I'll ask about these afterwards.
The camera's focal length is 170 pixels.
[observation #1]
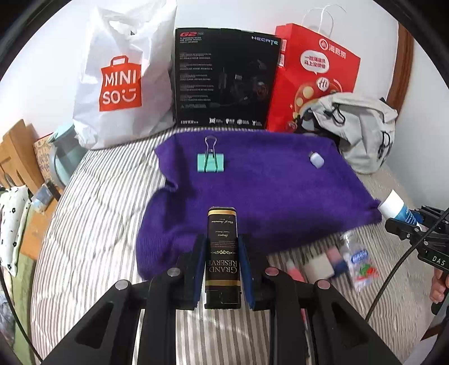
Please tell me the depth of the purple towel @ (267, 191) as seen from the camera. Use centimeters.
25.0
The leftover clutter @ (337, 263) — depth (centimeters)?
15.1
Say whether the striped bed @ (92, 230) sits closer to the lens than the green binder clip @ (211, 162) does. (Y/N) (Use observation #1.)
Y.
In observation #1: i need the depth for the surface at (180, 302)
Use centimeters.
6.5
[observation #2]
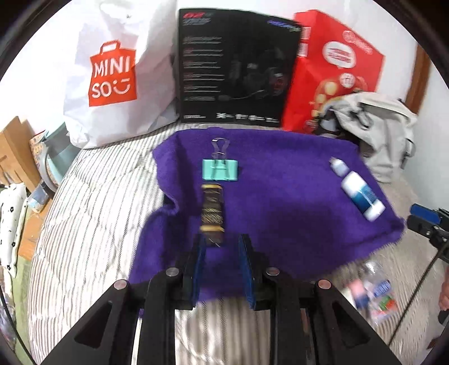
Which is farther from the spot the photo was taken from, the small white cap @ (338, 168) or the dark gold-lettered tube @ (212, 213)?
small white cap
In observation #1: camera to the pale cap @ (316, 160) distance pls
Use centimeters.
29.3
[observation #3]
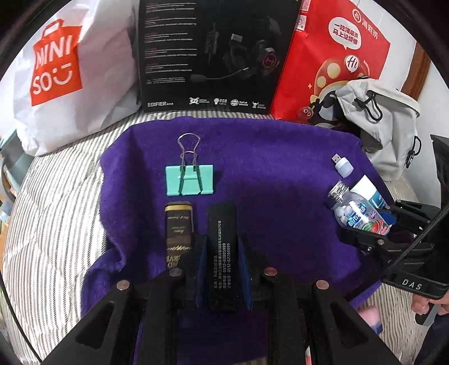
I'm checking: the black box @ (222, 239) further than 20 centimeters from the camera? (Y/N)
N.
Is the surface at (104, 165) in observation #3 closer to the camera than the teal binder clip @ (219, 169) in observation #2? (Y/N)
Y.
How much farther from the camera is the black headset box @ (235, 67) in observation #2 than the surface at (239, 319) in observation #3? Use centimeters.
13.5
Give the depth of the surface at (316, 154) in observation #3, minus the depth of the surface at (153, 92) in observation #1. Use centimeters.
-4.7
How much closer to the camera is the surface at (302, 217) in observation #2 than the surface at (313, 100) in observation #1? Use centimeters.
10.7
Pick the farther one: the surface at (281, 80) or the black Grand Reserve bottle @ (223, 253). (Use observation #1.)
surface at (281, 80)
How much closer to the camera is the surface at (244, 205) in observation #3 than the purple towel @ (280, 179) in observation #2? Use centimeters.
7.7
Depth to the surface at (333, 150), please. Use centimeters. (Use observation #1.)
30.2
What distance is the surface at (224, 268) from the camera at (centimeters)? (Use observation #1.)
10.6
